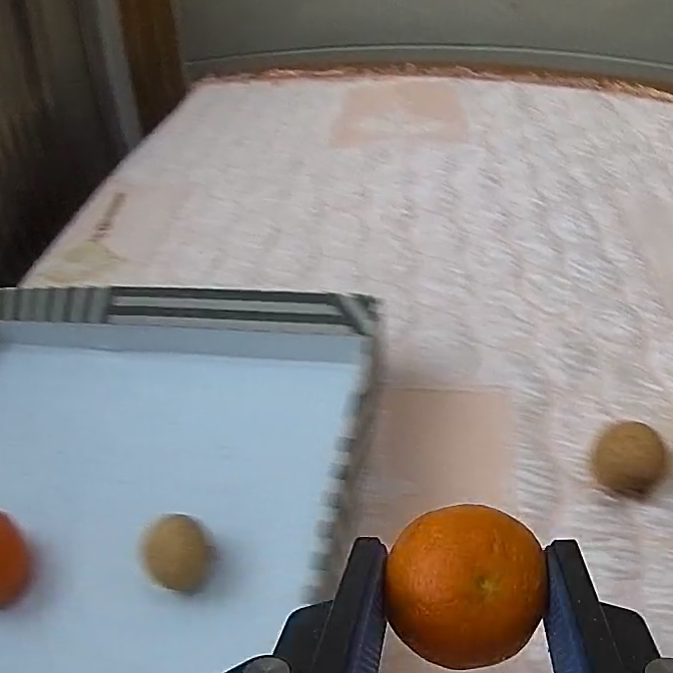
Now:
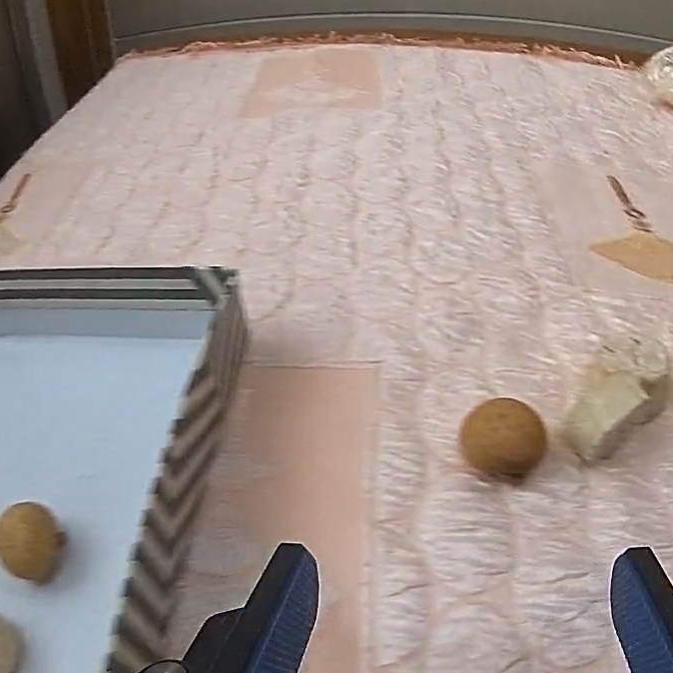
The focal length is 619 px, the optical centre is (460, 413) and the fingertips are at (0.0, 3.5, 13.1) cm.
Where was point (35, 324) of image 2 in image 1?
[160, 342]
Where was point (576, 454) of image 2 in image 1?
out of view
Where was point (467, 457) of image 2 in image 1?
[596, 475]
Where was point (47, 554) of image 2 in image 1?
[197, 565]
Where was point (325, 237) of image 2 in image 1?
[439, 268]
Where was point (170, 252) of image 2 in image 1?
[286, 277]
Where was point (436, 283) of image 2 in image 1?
[549, 315]
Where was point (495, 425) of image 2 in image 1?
[625, 445]
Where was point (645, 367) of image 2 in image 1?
out of view
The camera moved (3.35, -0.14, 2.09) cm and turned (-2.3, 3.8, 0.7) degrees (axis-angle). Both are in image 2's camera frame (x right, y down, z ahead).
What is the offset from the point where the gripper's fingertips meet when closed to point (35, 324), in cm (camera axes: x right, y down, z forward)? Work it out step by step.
In image 1: (160, 342)
Lens distortion: too large to triangulate
Estimated depth ≈ 22.3 cm
Right of the camera ≈ -18.7 cm
Down from the camera ≈ -3.9 cm
Offset = (right, down, depth) - fingertips = (-18.7, -3.9, 22.3) - (0.0, 3.5, 13.1) = (-18.7, -7.4, 9.2) cm
Is that point where the fingertips would close? no
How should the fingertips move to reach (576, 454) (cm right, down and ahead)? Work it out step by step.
In image 1: out of view, so can't triangulate
Estimated depth ≈ 21.8 cm
Right of the camera = (x - centre x) × depth / focal length = (576 - 460) × 21.8 / 619 = 4.1 cm
Down from the camera = (y - centre y) × depth / focal length = (454 - 413) × 21.8 / 619 = 1.4 cm
Offset = (right, down, depth) - fingertips = (4.1, 1.4, 21.8) - (0.0, 3.5, 13.1) = (4.1, -2.1, 8.7) cm
Is that point where the fingertips would close? no
